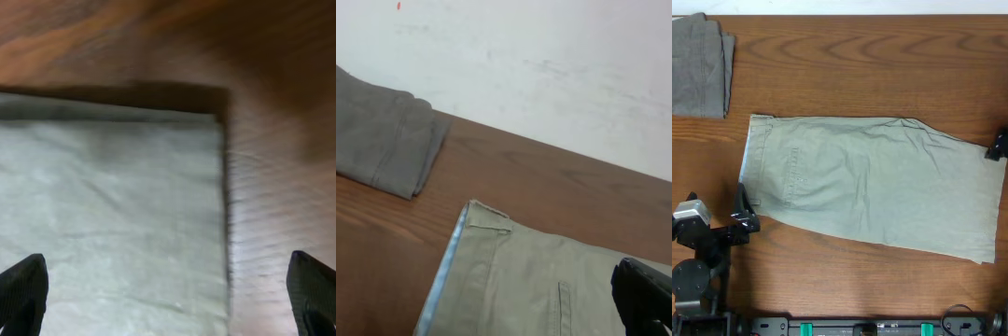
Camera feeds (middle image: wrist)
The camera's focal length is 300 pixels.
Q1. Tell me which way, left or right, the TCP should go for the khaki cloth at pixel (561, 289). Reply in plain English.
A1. Easy: right.

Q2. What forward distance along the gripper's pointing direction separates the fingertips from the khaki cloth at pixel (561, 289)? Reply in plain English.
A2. 0.149 metres along the approach axis.

